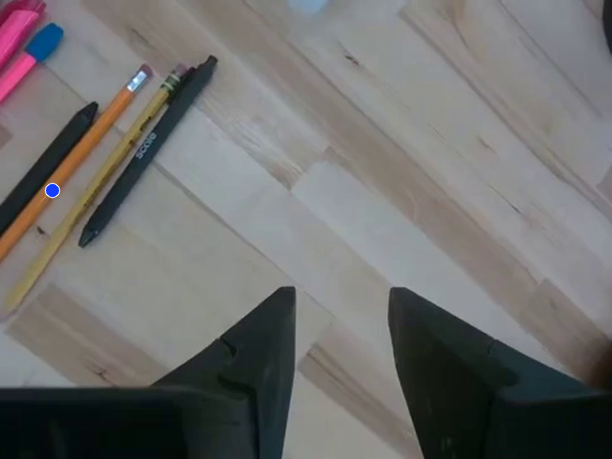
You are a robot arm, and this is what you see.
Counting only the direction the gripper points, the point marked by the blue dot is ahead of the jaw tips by 14.5 centimeters.
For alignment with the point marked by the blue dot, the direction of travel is left.
